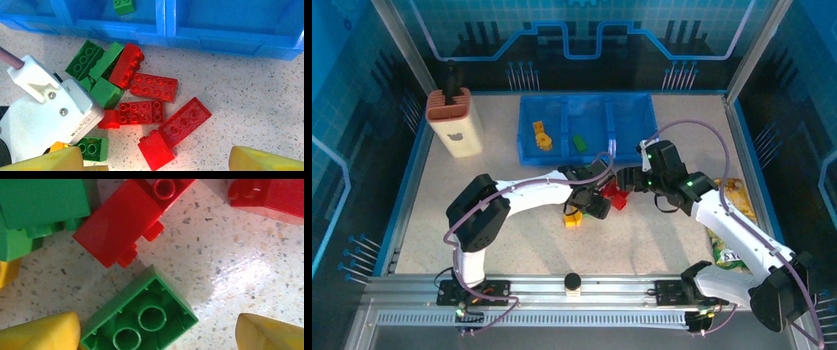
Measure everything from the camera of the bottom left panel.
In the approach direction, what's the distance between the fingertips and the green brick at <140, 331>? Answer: About 0.008 m along the axis.
